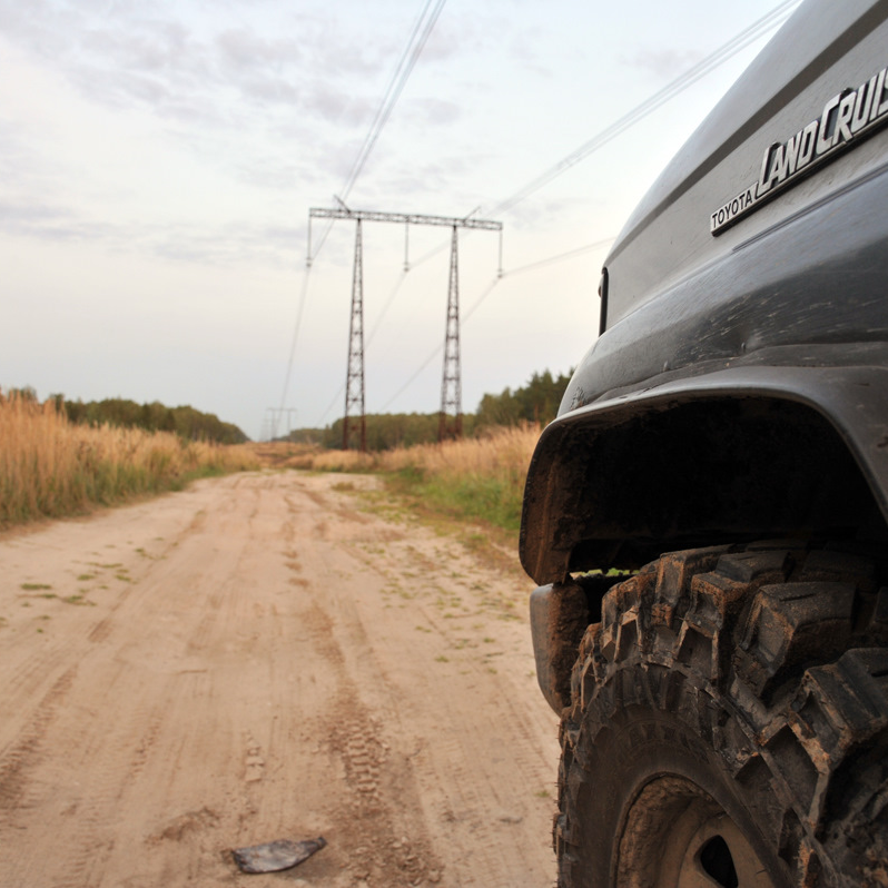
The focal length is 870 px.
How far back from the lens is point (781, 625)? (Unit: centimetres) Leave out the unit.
156.7
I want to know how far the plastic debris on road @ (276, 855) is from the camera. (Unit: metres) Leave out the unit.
2.092
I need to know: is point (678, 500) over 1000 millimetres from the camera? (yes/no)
Yes.
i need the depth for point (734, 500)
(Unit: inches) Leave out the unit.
75.0
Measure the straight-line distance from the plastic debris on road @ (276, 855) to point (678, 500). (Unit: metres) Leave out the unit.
1.274
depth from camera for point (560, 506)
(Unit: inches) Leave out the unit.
73.6
